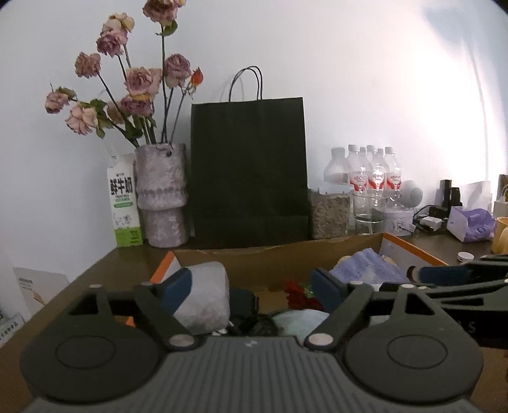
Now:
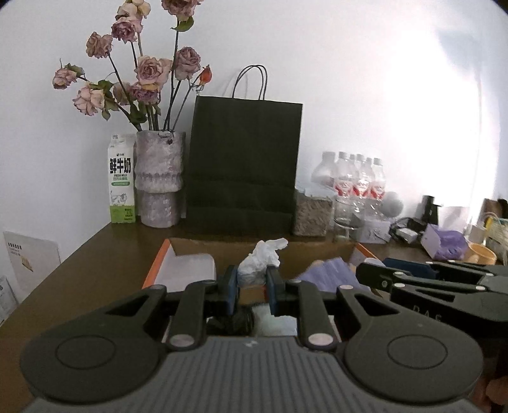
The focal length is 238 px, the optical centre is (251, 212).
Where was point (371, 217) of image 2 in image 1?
[392, 209]
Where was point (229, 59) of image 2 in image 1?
[221, 66]
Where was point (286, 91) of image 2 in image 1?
[283, 90]
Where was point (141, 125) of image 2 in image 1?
[138, 140]
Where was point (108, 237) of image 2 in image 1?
[113, 261]
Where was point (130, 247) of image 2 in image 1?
[136, 268]
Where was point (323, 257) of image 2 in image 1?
[350, 252]
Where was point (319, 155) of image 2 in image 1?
[328, 152]
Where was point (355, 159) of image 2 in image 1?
[365, 151]
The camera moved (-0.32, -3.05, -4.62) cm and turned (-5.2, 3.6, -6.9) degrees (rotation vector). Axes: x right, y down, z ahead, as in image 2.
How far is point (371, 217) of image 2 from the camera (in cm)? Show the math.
Match in image 1: (392, 209)
Lens distortion: too large to triangulate
Estimated depth ≈ 61.3 cm
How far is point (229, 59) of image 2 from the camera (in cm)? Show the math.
Match in image 1: (221, 66)
Lens distortion: too large to triangulate
Estimated depth ≈ 56.0 cm
